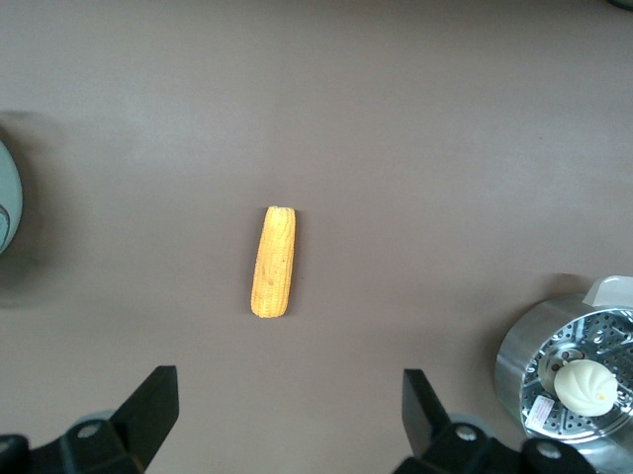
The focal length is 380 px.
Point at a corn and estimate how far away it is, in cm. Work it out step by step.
Position in the image: (273, 266)
Edges: (267, 317), (280, 208)
Size in the image = sqrt((280 - 267)**2 + (317 - 208)**2) = 110 px
True size ~ 14.9 cm
Depth = focal length * true size / size in the image = 380 * 14.9 / 110 = 51.5 cm
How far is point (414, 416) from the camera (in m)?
0.13
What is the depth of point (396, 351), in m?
0.57
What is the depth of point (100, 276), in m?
0.56
